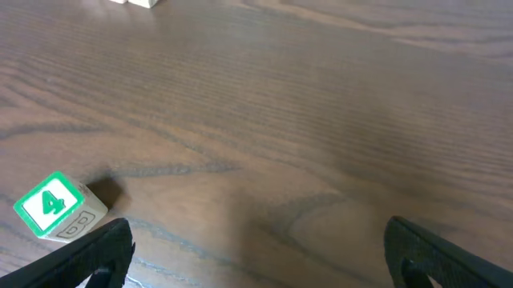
**Question:** Does aligning the hand with the block at (59, 209) involve moving right? True or false?
**Answer:** false

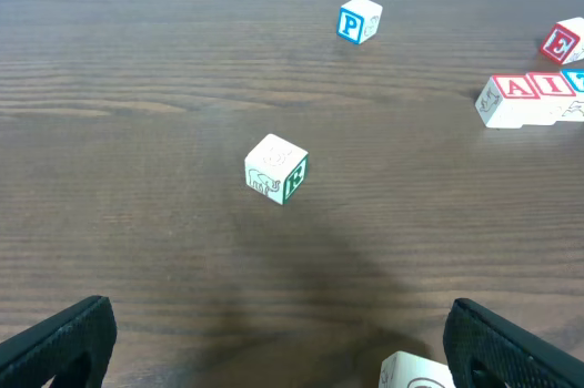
**Question:** Does aligning the hand with the stray block at (571, 40) involve moving right? True or false?
**Answer:** true

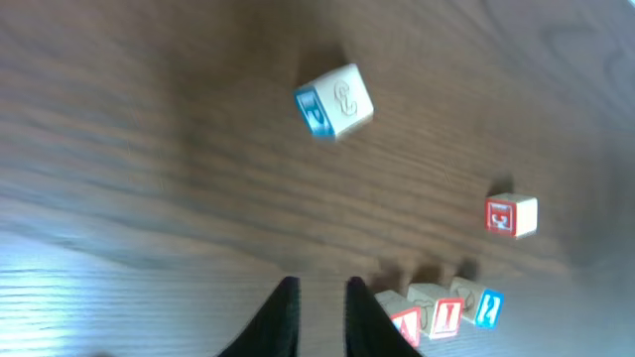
**Question:** Does aligning the hand with the stray block at (442, 306) involve moving right? True or false?
**Answer:** true

